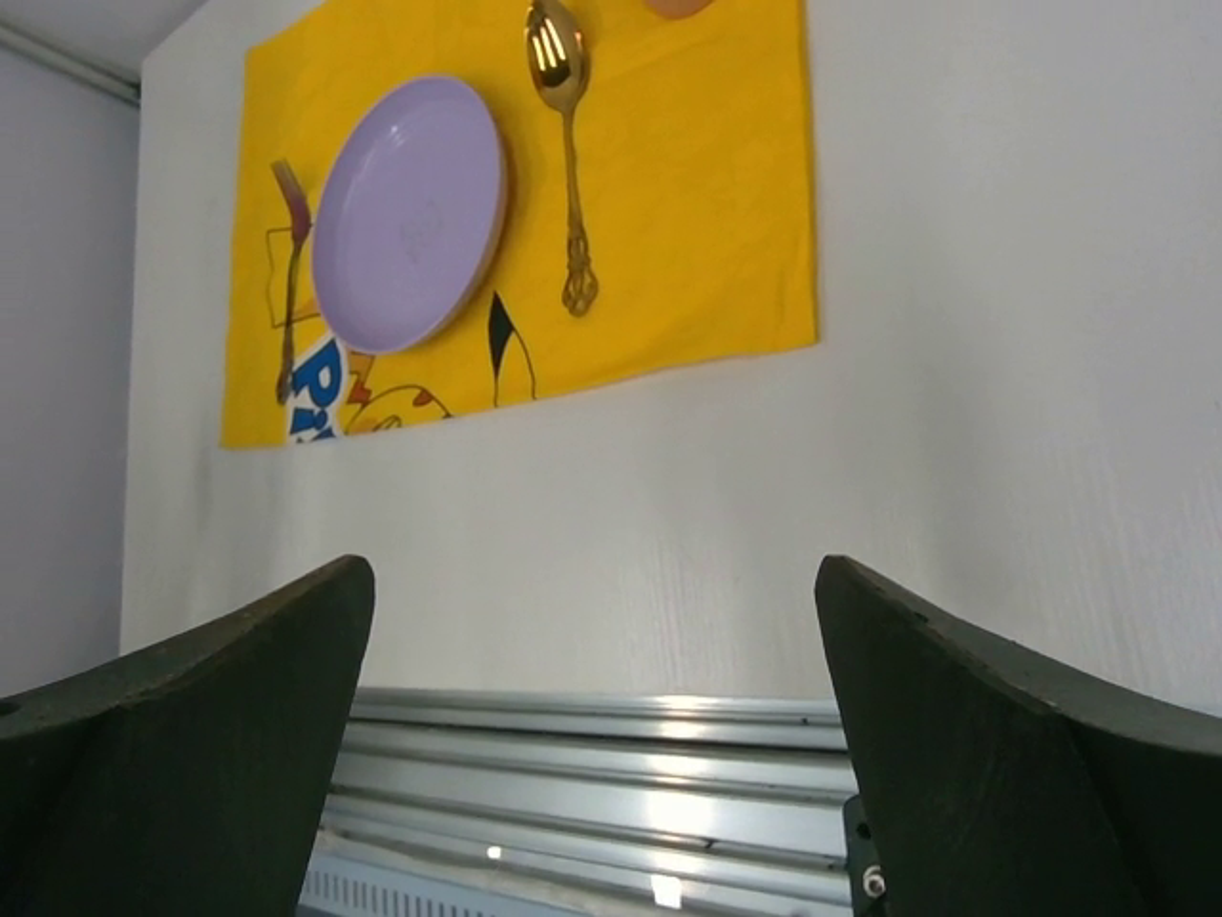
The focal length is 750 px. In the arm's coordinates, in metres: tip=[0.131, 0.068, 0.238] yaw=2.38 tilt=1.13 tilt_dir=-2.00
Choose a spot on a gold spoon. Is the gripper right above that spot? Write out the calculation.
Gold spoon: pixel (558, 56)
Going straight down, the gripper lands at: (892, 574)
Gap right in the picture ≈ -0.173 m
Gap up in the picture ≈ 0.315 m
Picture right, in the arm's axes = (cos(yaw), sin(yaw)) = (cos(2.38), sin(2.38)) = (-0.724, 0.690)
Picture up, in the arm's axes = (-sin(yaw), cos(yaw)) = (-0.690, -0.724)
Move = gap right * picture right + gap up * picture up = -0.173 * (-0.724, 0.690) + 0.315 * (-0.690, -0.724) = (-0.092, -0.347) m
Goal = tip + move = (0.131, 0.068) + (-0.092, -0.347) = (0.039, -0.279) m
Length of the move = sqrt((-0.092)^2 + (-0.347)^2) = 0.359 m
Lined up (within 0.02 m)? 0.359 >= 0.02, so no
